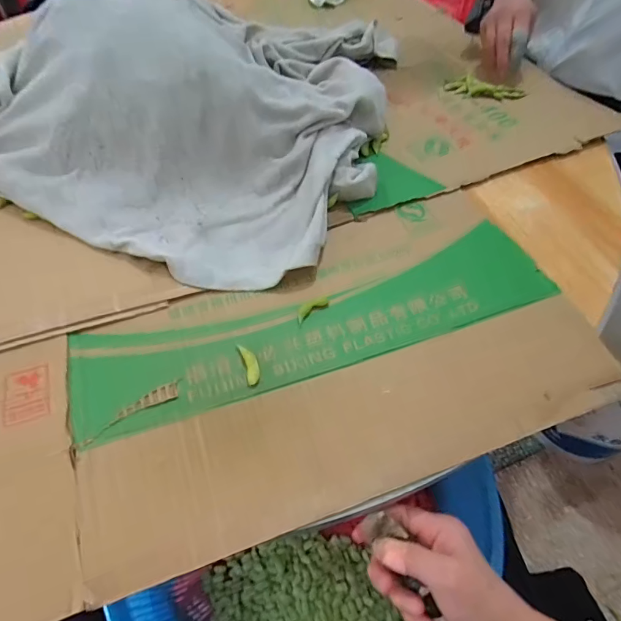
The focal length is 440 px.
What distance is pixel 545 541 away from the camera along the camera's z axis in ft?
3.354

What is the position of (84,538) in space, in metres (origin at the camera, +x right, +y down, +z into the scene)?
(-0.168, 0.170, 0.326)

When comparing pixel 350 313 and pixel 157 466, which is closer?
pixel 157 466

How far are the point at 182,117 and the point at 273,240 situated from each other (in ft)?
0.575

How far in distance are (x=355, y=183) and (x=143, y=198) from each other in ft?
0.841

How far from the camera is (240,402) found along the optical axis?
392 millimetres

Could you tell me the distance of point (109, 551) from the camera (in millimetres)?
321

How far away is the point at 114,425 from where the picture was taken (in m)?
0.377

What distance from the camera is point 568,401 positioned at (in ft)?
1.306

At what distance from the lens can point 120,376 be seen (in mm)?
405

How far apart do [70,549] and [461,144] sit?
2.188 ft

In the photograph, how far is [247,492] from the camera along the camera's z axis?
35.0 cm

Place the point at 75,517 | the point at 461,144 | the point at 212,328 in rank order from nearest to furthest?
1. the point at 75,517
2. the point at 212,328
3. the point at 461,144

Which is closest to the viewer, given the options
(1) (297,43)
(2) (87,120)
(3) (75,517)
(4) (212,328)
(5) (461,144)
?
(3) (75,517)

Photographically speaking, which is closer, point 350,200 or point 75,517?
point 75,517

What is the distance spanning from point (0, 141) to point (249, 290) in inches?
13.82

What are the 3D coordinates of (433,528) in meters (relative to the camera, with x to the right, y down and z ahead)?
(0.102, 0.181, 0.361)

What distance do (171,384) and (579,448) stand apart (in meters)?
1.087

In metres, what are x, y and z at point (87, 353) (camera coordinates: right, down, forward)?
(-0.214, 0.041, 0.419)

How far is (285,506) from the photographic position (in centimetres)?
34.6

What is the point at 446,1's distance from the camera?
1.993 metres

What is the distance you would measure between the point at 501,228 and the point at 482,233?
0.109 ft

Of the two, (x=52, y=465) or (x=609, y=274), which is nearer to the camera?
(x=52, y=465)
